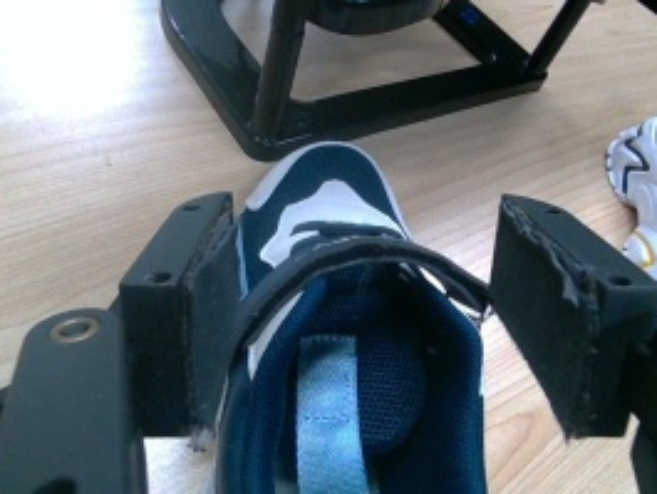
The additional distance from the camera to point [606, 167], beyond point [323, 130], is 2.8 inches.
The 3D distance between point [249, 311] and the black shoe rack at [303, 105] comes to 7.8 inches.
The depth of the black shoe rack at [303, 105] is 12.7 inches.
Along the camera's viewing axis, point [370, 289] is 7.1 inches out.
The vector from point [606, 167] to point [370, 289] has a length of 11.3 inches.
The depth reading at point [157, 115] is 11.9 inches.
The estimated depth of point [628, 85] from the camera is 18.8 inches.
